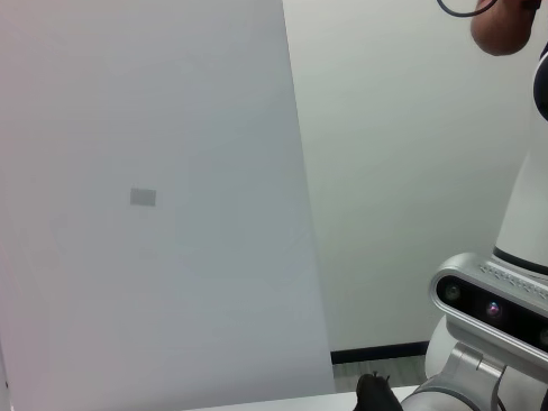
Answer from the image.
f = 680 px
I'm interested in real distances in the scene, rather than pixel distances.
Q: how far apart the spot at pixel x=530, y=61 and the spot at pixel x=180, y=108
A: About 6.9 ft, straight-line.
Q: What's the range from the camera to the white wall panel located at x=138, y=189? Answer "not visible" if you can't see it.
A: Roughly 2.7 ft.
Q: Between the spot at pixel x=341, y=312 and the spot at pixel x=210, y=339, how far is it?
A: 6.5 ft or so.
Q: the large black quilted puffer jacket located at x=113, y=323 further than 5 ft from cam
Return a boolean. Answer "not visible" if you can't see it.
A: not visible
